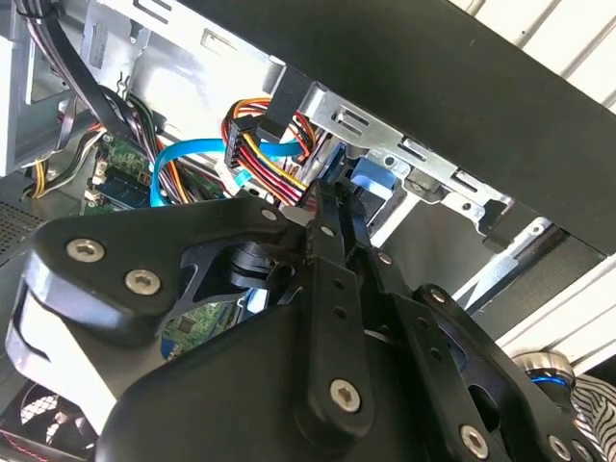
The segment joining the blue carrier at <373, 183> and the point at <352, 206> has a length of 1.7 cm.
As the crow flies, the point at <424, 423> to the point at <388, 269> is 5.9 cm.
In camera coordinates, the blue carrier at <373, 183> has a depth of 14.3 cm.
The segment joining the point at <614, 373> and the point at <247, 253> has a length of 78.2 cm.
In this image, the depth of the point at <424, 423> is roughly 7.3 cm.
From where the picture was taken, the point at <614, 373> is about 63.1 cm away.
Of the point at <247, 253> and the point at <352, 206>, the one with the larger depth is the point at <352, 206>.
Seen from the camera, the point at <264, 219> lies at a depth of 11.6 cm.
